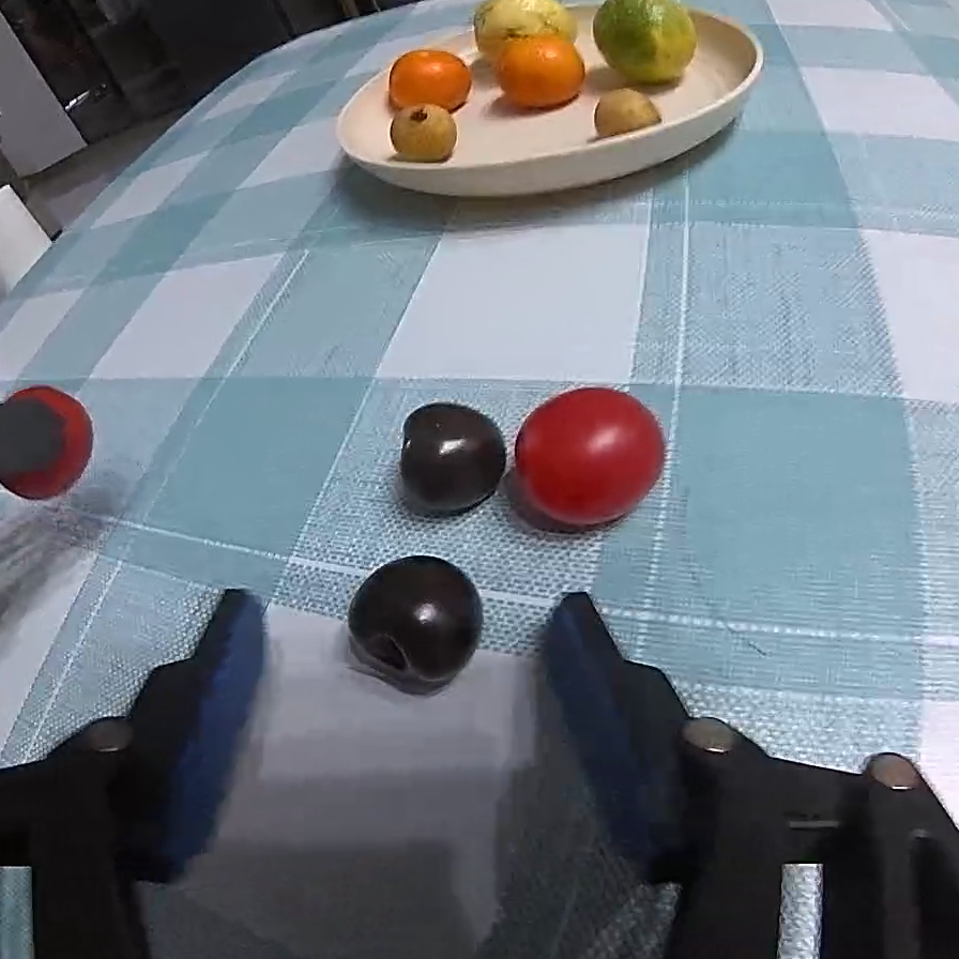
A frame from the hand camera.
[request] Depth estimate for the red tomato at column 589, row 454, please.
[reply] ~4.9 inches.
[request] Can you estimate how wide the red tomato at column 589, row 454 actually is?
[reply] ~1.2 inches.
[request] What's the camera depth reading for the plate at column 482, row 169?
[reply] ~8.1 inches.
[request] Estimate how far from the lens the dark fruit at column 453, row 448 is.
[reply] ~5.7 inches.
